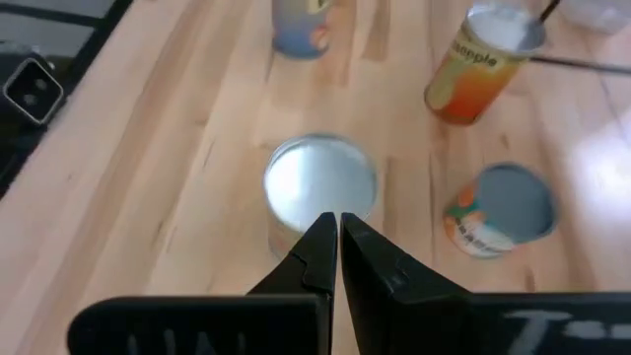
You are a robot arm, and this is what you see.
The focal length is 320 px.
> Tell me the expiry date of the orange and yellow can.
Can't tell from this photo.
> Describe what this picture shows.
A black gripper points toward several cans standing on a light wooden surface, with a dark device partly visible at the left edge.
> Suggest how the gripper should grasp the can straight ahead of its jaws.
Grip around its sides, gently.
> What's the distance between the gripper's fingertips and the can at pixel (319, 182)?
about 8.0 cm
